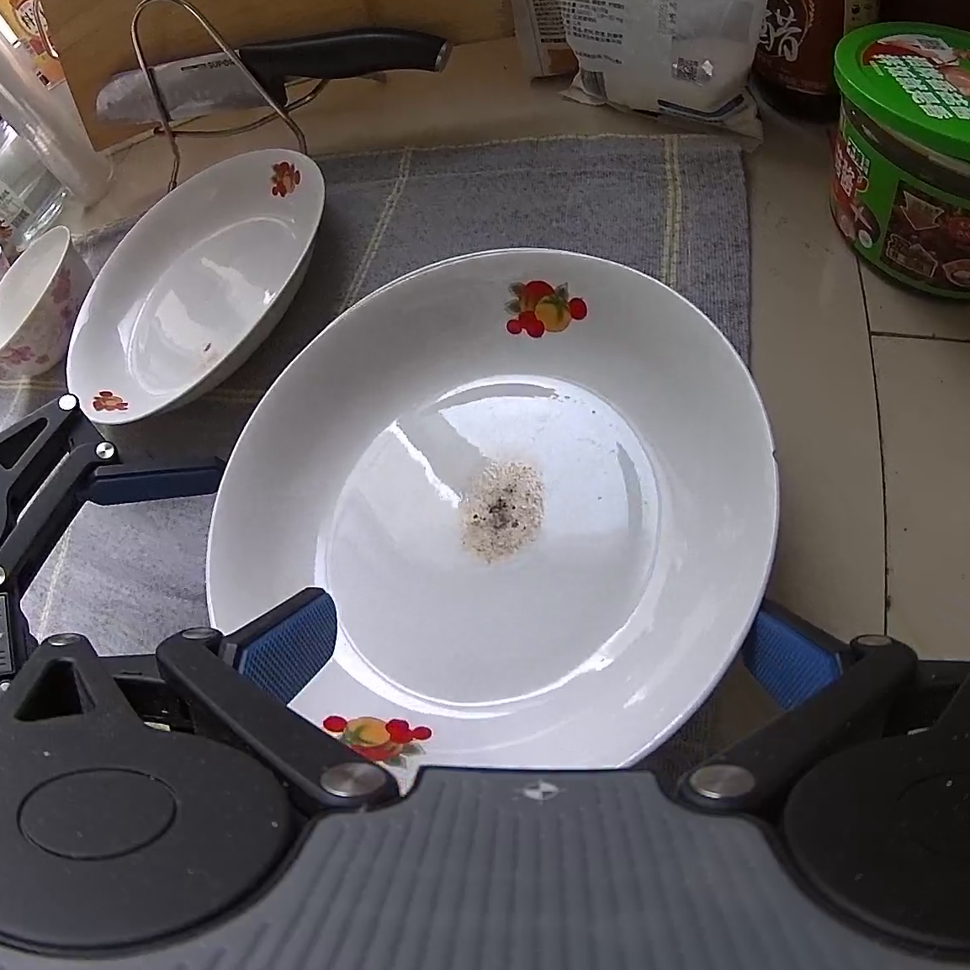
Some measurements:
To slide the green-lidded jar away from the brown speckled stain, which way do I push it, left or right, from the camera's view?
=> right
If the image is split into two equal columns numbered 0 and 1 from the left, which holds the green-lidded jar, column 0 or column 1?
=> column 1
